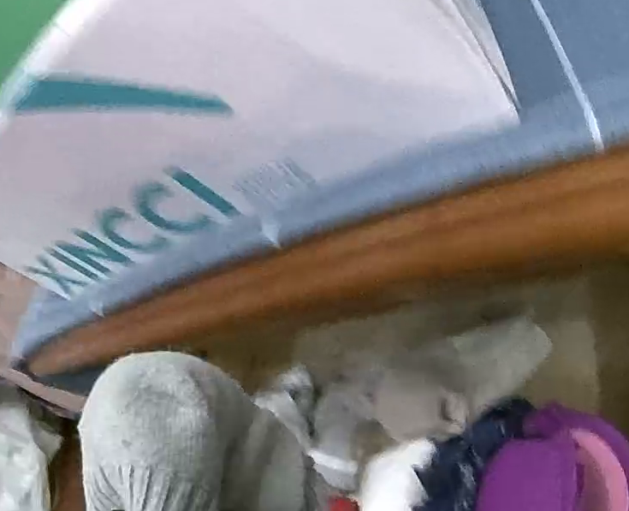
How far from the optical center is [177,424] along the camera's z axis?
102mm

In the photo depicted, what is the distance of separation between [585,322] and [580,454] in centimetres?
11.1

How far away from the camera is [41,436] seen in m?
1.06

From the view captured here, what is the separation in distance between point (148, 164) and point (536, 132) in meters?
0.15

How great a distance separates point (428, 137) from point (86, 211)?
16.1cm

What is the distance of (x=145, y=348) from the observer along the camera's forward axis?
0.941 ft

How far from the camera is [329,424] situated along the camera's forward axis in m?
0.39

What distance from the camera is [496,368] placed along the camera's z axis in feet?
1.14

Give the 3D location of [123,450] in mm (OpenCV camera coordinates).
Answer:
(-38, 39, 95)

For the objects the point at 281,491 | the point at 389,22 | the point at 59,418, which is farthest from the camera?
the point at 59,418

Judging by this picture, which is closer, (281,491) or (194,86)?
(281,491)

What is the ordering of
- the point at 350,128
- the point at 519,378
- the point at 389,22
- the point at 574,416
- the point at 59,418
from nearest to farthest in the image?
the point at 389,22 < the point at 350,128 < the point at 574,416 < the point at 519,378 < the point at 59,418

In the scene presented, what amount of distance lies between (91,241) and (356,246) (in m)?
0.15

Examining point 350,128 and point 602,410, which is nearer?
point 350,128

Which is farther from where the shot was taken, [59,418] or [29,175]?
[59,418]

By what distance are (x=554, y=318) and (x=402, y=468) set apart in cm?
15.7

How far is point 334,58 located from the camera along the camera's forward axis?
0.16 meters

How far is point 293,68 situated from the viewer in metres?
0.17

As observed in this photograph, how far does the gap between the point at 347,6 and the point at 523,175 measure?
0.236 feet

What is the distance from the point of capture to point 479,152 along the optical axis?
16.9 cm

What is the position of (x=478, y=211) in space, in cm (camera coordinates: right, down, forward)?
(5.4, -1.6, 16.8)

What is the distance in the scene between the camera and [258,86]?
0.563ft

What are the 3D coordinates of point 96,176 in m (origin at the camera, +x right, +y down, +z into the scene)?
(-0.092, -0.038, 0.216)
